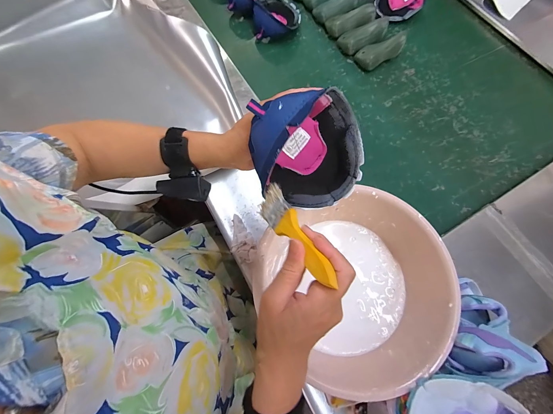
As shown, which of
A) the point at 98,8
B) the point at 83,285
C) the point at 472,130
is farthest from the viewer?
the point at 98,8

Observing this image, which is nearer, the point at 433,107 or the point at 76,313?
the point at 76,313

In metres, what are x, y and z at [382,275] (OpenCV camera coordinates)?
(0.208, 0.134, 0.484)

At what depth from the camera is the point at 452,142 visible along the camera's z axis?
64.9 cm

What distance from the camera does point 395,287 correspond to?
1.554 ft

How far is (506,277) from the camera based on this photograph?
0.55 metres

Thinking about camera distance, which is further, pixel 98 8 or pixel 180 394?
pixel 98 8

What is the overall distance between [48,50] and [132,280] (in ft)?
2.73

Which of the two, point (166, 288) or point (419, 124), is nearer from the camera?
point (166, 288)

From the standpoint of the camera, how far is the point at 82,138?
32.1 cm

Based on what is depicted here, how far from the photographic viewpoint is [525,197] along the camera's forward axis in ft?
1.96

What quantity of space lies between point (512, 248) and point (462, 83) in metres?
0.49

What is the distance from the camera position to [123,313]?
0.724ft

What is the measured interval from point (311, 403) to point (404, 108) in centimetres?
73.0

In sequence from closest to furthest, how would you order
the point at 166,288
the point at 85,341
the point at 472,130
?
the point at 85,341, the point at 166,288, the point at 472,130

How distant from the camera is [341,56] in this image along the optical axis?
0.76 metres

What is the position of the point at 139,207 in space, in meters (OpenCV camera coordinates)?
(-0.271, 0.002, 0.509)

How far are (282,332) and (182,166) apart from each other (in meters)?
0.25

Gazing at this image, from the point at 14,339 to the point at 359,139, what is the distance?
0.34 metres

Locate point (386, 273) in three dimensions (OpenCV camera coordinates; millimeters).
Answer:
(216, 131, 485)

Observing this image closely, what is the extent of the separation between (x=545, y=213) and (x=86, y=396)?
0.89m

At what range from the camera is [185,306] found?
0.28m

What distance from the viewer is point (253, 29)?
30.56 inches
